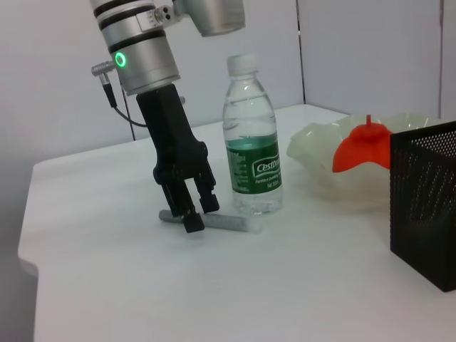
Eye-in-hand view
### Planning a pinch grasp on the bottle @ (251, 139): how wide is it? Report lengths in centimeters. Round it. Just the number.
6

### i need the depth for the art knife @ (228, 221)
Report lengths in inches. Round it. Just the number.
18

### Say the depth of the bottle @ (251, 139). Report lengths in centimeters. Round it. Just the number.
46

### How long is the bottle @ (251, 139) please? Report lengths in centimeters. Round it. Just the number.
18

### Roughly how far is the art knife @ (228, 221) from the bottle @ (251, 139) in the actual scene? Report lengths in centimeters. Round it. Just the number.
9

